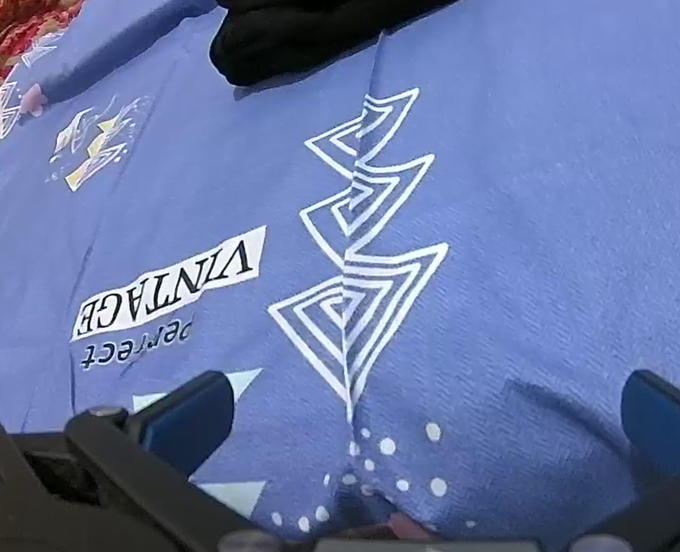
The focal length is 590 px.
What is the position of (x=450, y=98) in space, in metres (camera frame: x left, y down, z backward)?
(-0.051, -0.084, -0.257)

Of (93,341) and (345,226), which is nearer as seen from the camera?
(345,226)

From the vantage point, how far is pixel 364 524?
0.535 feet

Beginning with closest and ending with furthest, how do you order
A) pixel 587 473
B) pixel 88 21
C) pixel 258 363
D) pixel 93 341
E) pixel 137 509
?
pixel 137 509, pixel 587 473, pixel 258 363, pixel 93 341, pixel 88 21

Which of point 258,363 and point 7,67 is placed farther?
point 7,67

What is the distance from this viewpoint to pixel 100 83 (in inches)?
26.34

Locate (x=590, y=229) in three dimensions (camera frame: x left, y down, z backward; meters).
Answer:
(-0.080, -0.014, -0.171)

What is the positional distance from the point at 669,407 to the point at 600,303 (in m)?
0.068

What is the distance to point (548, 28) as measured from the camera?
9.51 inches

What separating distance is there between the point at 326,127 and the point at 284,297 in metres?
0.109

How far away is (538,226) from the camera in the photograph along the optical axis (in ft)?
0.609

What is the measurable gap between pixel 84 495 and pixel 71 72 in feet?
2.484

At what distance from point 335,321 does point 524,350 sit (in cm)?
8.1

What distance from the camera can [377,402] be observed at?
0.605ft

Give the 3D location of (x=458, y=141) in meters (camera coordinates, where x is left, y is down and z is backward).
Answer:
(-0.050, -0.058, -0.237)

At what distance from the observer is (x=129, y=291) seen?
0.330 meters

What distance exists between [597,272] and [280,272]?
144 millimetres

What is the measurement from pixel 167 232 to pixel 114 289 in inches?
2.00

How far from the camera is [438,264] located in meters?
0.206

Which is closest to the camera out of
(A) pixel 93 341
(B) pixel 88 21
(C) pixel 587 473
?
(C) pixel 587 473

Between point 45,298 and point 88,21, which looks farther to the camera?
point 88,21

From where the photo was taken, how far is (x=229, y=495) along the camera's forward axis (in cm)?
20.0

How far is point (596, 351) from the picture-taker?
14.6cm
